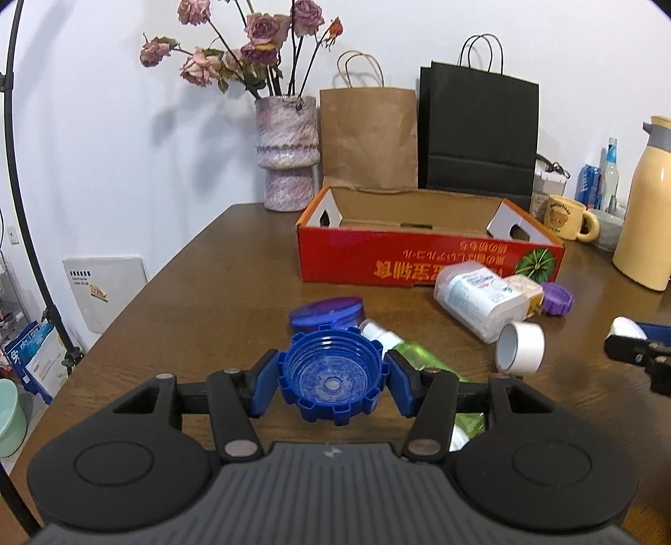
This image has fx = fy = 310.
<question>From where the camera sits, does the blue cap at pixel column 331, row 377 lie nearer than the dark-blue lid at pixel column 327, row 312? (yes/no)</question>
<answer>yes</answer>
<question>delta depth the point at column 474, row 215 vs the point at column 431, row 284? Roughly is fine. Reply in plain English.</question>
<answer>Estimated 17 cm.</answer>
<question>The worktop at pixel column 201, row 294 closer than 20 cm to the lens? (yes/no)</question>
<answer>no</answer>
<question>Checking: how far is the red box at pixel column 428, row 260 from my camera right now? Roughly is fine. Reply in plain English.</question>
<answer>Roughly 34 cm.</answer>
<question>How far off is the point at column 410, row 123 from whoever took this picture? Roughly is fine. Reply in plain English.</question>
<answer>58 cm, roughly.</answer>
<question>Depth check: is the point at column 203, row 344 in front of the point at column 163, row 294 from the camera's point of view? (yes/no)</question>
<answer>yes</answer>
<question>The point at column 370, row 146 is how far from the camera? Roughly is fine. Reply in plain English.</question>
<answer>Around 60 cm.</answer>
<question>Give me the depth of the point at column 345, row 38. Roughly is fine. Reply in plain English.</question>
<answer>Maybe 54 cm.</answer>
